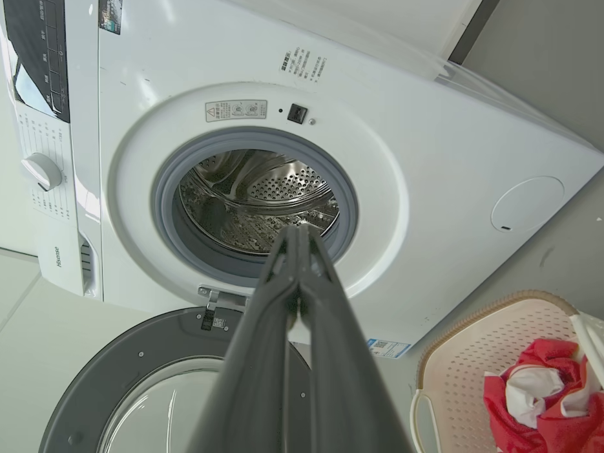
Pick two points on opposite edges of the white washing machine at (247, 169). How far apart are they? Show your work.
True span ≈ 81.9 cm
Edge pixels: (16, 111), (525, 240)
Apparent span = √((525 - 16)² + (240 - 111)²) = 525 px
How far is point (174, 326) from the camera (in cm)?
59.6
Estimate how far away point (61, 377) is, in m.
1.02
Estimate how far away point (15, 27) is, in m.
0.36
